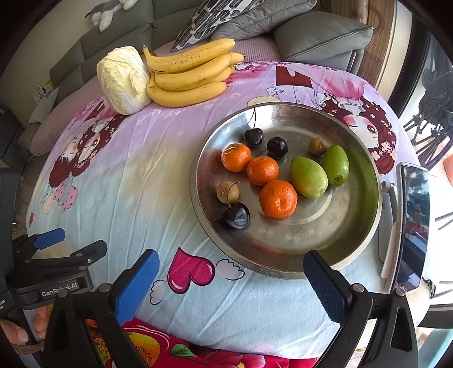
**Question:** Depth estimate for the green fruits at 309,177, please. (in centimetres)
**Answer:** Around 17.2 centimetres

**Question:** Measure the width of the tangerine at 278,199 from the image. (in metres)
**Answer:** Around 0.040 metres

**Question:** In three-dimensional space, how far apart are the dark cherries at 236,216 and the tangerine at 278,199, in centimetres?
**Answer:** Around 4.7 centimetres

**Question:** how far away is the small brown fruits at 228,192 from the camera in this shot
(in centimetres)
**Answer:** Around 19.2 centimetres

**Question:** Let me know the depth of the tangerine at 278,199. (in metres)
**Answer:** Around 0.169 metres

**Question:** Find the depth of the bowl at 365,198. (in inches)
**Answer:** Around 6.7 inches

